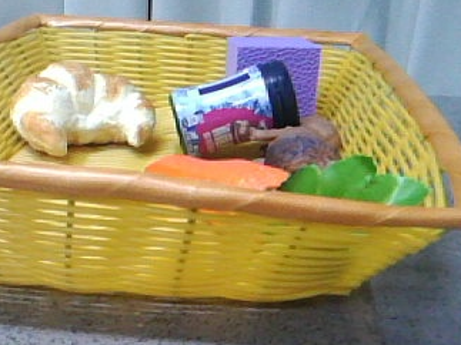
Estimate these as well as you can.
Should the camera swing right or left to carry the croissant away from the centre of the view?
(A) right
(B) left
(A)
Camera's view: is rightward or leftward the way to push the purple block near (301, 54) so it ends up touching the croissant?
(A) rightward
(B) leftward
(B)
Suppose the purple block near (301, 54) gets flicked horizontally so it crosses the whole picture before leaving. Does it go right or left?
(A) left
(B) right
(A)
